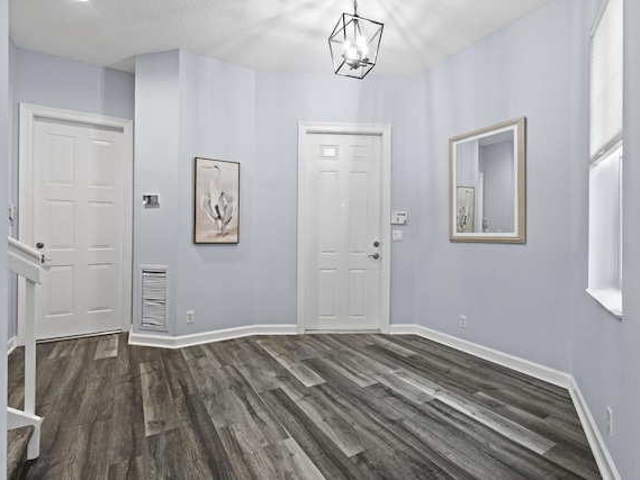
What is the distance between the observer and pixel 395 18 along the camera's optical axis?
280cm

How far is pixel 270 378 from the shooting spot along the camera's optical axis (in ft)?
8.57

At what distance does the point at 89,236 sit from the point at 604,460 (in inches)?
173

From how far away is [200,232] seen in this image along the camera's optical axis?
3.49m

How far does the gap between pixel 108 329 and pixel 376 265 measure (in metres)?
2.96

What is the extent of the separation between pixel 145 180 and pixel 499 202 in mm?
3291

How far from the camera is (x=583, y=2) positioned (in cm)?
226

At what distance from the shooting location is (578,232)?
2303mm

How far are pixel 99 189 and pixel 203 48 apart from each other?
5.93 ft

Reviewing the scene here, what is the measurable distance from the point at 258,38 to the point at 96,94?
1878 millimetres

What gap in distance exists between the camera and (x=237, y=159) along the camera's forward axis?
3.68 m

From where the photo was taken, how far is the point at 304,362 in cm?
292

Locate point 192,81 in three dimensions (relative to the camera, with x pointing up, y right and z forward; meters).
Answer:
(1.54, -1.23, 3.45)

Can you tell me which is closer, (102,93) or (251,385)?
(251,385)

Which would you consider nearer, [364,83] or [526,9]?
[526,9]

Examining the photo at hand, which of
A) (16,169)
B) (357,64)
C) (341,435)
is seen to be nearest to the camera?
(341,435)

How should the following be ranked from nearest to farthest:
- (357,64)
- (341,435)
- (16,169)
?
(341,435) < (357,64) < (16,169)

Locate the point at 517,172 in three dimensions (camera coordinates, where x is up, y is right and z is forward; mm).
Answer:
(542, 1591, 2760)

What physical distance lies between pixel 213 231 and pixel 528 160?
2.89 meters

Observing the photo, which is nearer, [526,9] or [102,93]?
[526,9]

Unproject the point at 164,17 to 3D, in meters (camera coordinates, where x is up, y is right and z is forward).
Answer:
(1.80, -1.25, 2.87)

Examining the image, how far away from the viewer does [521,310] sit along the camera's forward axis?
8.99 ft

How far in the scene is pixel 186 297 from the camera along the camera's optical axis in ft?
11.3
